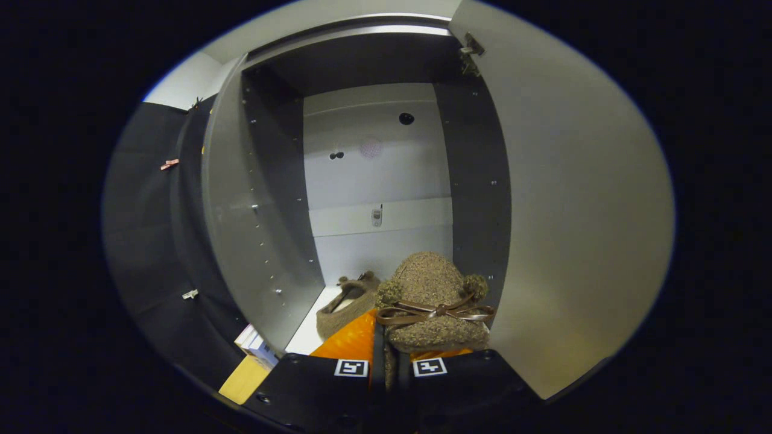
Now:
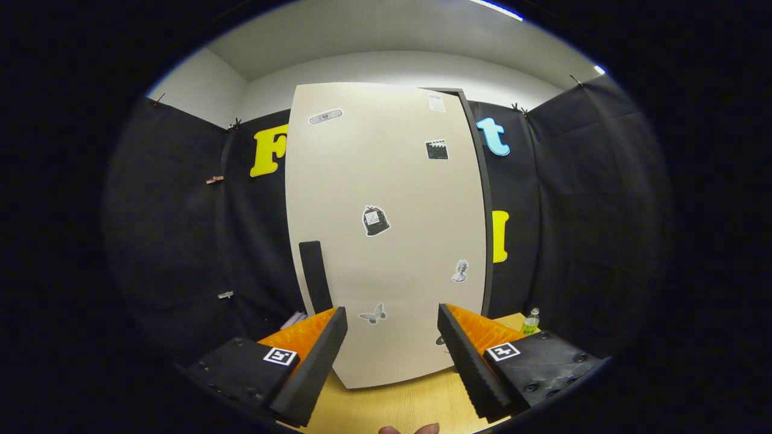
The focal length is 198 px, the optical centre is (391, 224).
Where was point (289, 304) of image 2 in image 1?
hidden
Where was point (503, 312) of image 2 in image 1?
hidden
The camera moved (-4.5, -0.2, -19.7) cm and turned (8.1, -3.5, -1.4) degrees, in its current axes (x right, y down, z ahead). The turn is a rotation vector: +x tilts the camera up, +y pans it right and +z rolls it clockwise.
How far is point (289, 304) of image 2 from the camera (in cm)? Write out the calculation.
In image 1: hidden, so can't triangulate
Estimated depth ≈ 72.8 cm
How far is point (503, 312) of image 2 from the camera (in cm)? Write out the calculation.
In image 1: hidden, so can't triangulate
Estimated depth ≈ 107.1 cm
